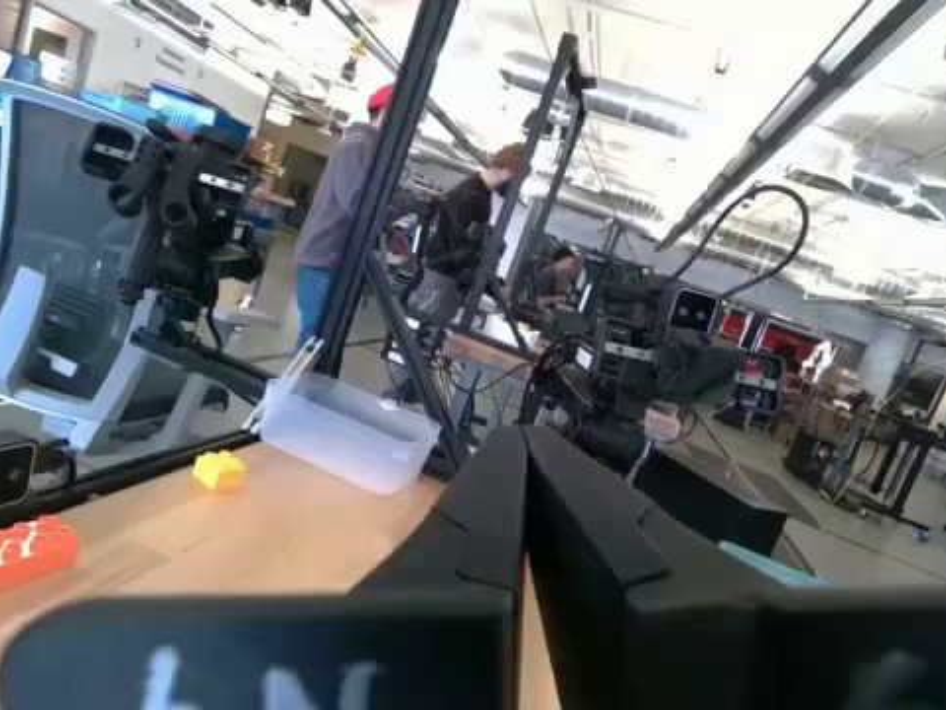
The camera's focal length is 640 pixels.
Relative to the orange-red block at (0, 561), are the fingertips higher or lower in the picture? Higher
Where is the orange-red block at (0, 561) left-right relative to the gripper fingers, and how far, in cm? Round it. Left 28cm
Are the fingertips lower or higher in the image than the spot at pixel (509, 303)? Lower
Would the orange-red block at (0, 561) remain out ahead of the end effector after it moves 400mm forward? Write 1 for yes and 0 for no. 0
